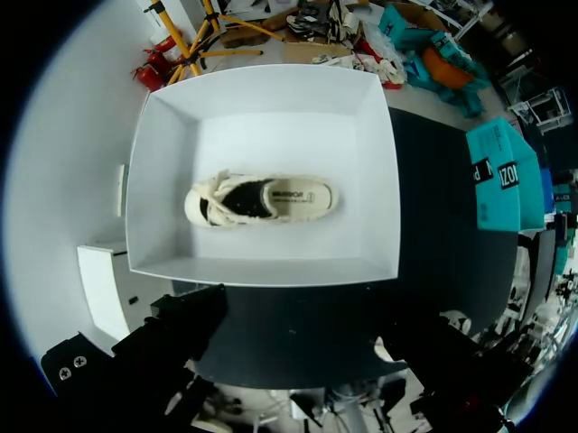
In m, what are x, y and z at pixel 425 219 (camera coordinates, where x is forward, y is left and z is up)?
(0.353, -0.282, 0.008)

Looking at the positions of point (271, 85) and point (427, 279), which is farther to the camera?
point (427, 279)

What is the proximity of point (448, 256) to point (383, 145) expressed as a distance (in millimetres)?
337

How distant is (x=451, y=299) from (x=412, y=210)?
28.9cm

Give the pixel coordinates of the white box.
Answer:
[262,262]

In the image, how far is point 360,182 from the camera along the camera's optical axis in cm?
33.9

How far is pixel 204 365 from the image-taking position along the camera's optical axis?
343 mm

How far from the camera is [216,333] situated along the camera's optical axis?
0.342 m

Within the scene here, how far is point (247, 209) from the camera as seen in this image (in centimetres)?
27.3

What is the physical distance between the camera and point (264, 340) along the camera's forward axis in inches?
13.57

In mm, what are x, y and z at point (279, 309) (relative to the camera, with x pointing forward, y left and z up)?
(344, 36, -169)

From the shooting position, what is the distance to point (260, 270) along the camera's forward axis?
27.2cm

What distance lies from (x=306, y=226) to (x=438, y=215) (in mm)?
310

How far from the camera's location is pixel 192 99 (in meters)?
0.255

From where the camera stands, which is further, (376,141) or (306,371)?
(306,371)

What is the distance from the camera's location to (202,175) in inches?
13.26

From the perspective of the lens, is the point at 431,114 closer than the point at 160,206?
No

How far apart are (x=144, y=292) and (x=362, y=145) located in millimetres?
1509
